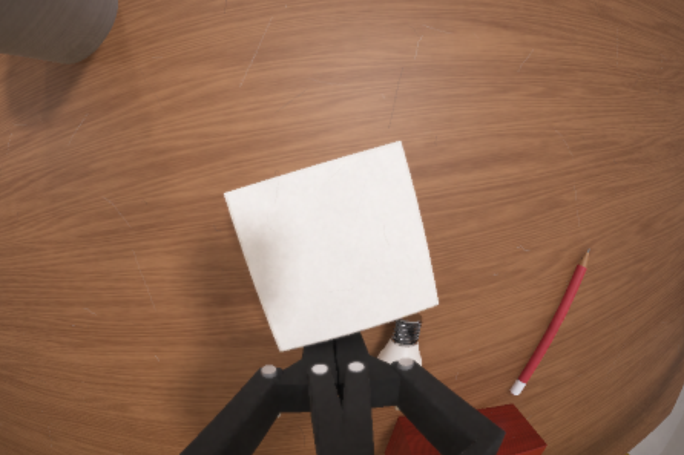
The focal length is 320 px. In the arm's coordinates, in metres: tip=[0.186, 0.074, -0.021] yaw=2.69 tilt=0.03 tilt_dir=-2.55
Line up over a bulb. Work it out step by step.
Bulb: at (404, 340)
Going straight down, the gripper lands at: (327, 300)
Offset right in the picture ≈ 0.036 m
Offset up in the picture ≈ -0.017 m
Picture right, in the arm's axes = (cos(yaw), sin(yaw)) = (cos(2.69), sin(2.69)) = (-0.900, 0.436)
Picture up, in the arm's axes = (-sin(yaw), cos(yaw)) = (-0.436, -0.900)
Move = offset right * picture right + offset up * picture up = 0.036 * (-0.900, 0.436) + (-0.017) * (-0.436, -0.900) = (-0.025, 0.031) m
New position = tip + move = (0.186, 0.074) + (-0.025, 0.031) = (0.161, 0.105) m
Length of the move = sqrt((-0.025)^2 + 0.031^2) = 0.040 m
Lined up to begin with (within 0.02 m)? 0.040 >= 0.02, so no
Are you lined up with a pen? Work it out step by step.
Pen: at (552, 325)
Going straight down, the gripper lands at: (327, 300)
Offset right in the picture ≈ 0.147 m
Offset up in the picture ≈ -0.037 m
Picture right, in the arm's axes = (cos(yaw), sin(yaw)) = (cos(2.69), sin(2.69)) = (-0.900, 0.436)
Picture up, in the arm's axes = (-sin(yaw), cos(yaw)) = (-0.436, -0.900)
Move = offset right * picture right + offset up * picture up = 0.147 * (-0.900, 0.436) + (-0.037) * (-0.436, -0.900) = (-0.116, 0.097) m
New position = tip + move = (0.186, 0.074) + (-0.116, 0.097) = (0.070, 0.171) m
Length of the move = sqrt((-0.116)^2 + 0.097^2) = 0.151 m
Lined up (within 0.02 m)? 0.151 >= 0.02, so no
